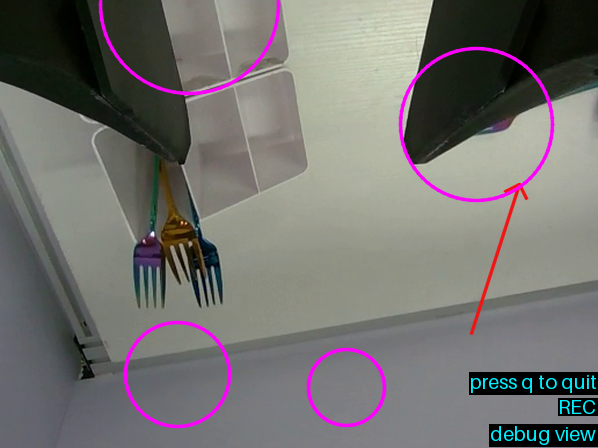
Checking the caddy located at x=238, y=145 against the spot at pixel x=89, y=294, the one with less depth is the caddy located at x=238, y=145.
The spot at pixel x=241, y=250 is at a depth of 518 mm.
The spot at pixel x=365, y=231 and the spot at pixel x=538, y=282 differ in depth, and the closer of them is the spot at pixel x=365, y=231.
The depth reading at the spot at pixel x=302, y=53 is 415 mm.
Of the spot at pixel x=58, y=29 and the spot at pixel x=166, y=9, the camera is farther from the spot at pixel x=166, y=9.
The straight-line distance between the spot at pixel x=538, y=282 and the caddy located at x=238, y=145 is 449 mm.
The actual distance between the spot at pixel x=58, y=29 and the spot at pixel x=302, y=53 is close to 373 mm.
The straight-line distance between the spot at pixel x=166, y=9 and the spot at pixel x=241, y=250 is 256 mm.
